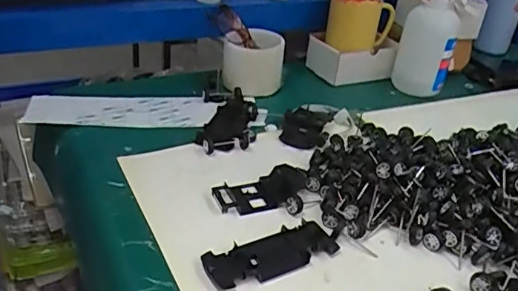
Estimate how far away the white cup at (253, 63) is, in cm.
75.6
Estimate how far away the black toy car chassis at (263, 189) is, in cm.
55.2
